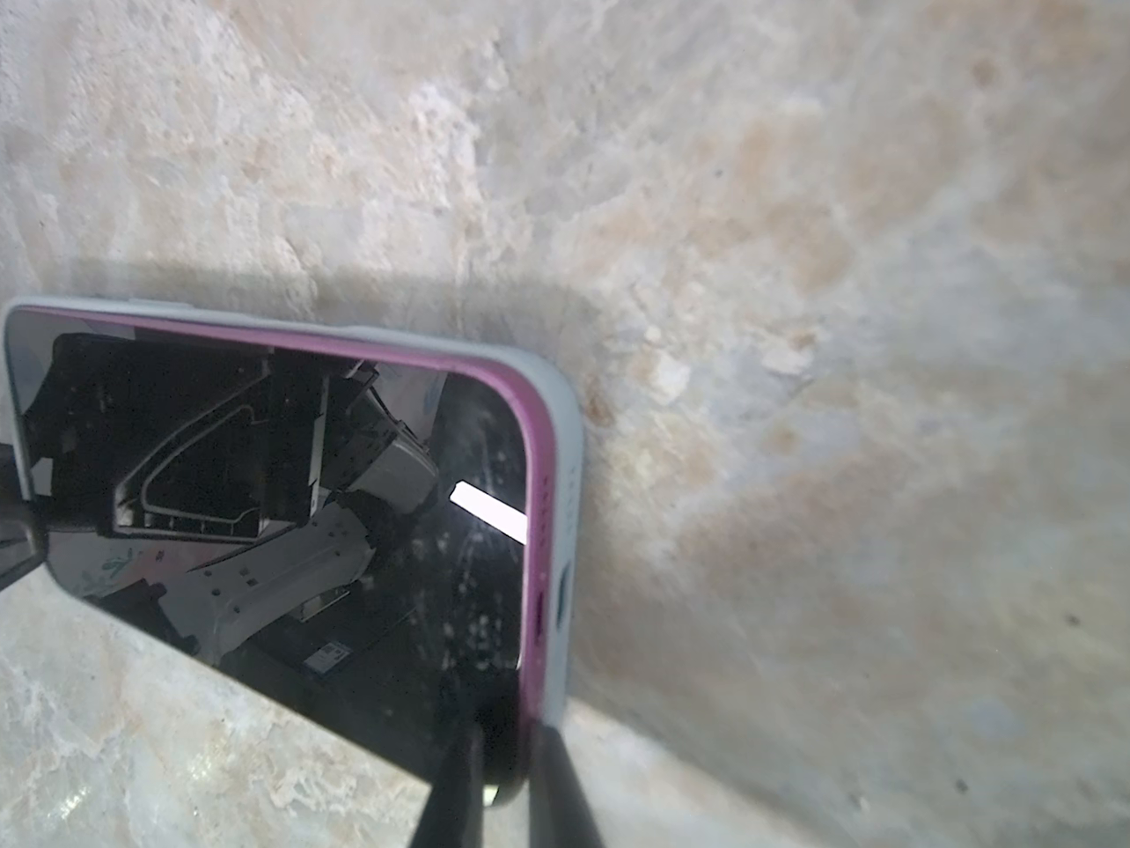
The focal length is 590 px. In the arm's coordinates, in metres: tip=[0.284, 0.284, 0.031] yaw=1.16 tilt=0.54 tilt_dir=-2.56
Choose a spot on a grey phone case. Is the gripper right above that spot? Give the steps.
Grey phone case: pixel (560, 534)
Spot straight below the gripper: (543, 693)
Gap right in the picture: about 0.006 m
Gap up in the picture: about 0.033 m
Picture right, in the arm's axes = (cos(yaw), sin(yaw)) = (cos(1.16), sin(1.16)) = (0.399, 0.917)
Picture up, in the arm's axes = (-sin(yaw), cos(yaw)) = (-0.917, 0.399)
Move = gap right * picture right + gap up * picture up = 0.006 * (0.399, 0.917) + 0.033 * (-0.917, 0.399) = (-0.028, 0.019) m
Goal = tip + move = (0.284, 0.284) + (-0.028, 0.019) = (0.256, 0.303) m
Distance to move = sqrt((-0.028)^2 + 0.019^2) = 0.034 m
Lined up (within 0.02 m)? 0.034 >= 0.02, so no
